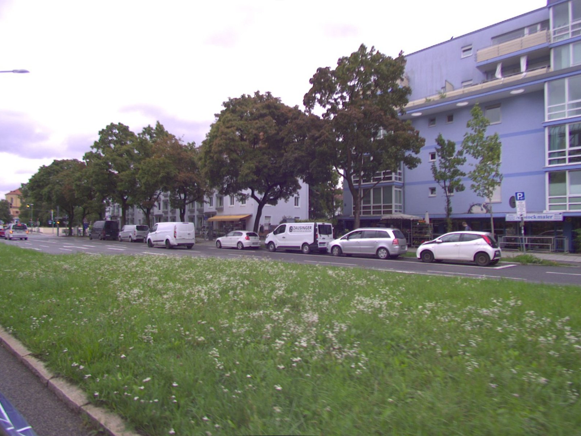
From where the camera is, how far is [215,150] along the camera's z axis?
82.9ft

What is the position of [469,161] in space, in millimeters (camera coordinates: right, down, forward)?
(13356, -4084, 27386)

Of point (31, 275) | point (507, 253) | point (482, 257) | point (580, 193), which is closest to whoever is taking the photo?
point (31, 275)

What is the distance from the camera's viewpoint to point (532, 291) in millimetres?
6685

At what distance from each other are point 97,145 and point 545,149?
160 feet

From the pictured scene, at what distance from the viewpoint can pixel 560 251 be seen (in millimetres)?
21537

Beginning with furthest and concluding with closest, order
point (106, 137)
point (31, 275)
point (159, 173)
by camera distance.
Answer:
point (106, 137)
point (159, 173)
point (31, 275)

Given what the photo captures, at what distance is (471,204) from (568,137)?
278 inches

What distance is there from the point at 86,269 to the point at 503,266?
15333mm

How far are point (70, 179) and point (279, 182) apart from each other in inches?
1615

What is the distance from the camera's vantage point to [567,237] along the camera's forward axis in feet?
76.5

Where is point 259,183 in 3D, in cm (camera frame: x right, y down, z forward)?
(-260, -275, 2981)

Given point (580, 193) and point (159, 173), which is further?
point (159, 173)

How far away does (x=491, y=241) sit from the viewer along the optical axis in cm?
1556

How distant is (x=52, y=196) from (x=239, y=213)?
3516cm

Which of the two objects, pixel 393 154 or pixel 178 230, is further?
pixel 178 230

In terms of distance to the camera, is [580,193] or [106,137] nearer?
[580,193]

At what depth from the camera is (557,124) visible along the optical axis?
2252 centimetres

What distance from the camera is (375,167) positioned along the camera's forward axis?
83.4 ft

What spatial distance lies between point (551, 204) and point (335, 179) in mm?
15907

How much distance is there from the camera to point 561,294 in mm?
6444

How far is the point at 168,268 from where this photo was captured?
9343 millimetres

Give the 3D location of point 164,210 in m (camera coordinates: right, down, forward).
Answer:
(-21.05, -1.23, 60.04)
